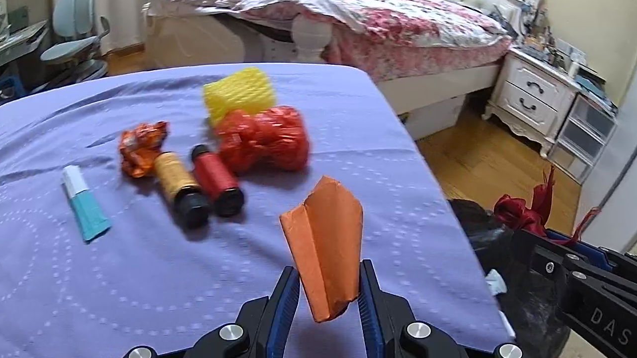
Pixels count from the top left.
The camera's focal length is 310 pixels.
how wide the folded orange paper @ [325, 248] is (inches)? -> ~1.1 inches
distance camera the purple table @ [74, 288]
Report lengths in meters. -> ~0.140 meters
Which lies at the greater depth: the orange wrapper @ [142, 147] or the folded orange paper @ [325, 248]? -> the orange wrapper
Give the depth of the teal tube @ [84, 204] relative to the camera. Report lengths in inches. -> ~7.2 inches
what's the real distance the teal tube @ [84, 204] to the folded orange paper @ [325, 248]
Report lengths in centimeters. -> ~19.7 centimeters
